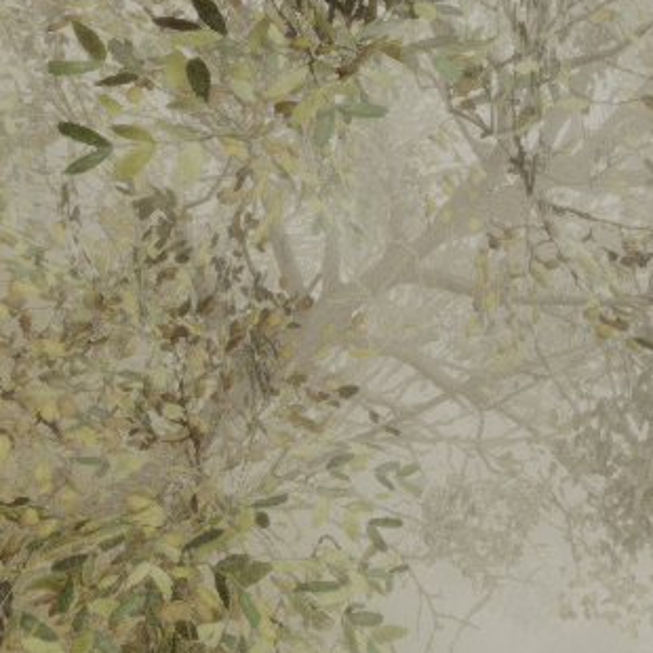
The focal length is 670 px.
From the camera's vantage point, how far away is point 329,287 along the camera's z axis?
340 inches

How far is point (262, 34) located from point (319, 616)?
3.91 metres

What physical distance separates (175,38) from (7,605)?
2886 millimetres

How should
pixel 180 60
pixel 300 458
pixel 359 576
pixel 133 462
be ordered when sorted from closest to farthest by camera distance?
pixel 180 60
pixel 359 576
pixel 133 462
pixel 300 458

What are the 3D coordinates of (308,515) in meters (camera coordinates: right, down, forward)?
(-0.37, 5.35, 21.24)

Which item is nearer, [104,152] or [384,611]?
[104,152]

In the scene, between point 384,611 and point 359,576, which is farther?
point 384,611

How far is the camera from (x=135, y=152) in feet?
8.35

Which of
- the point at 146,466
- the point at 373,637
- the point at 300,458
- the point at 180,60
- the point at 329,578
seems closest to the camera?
the point at 180,60

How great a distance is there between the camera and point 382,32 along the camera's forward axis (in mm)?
2077

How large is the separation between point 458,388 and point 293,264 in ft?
8.32

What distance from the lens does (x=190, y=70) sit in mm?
2455

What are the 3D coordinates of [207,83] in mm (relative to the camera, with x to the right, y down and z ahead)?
(-443, -934, 2505)

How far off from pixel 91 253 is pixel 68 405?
8.18 meters

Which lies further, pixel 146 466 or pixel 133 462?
pixel 146 466

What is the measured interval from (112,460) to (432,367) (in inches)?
193

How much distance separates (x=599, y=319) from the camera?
2774 millimetres

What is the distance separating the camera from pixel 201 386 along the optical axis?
4.08 metres

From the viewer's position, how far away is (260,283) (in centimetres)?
447

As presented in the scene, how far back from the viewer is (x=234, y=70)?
2523mm

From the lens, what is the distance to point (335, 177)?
3941 mm
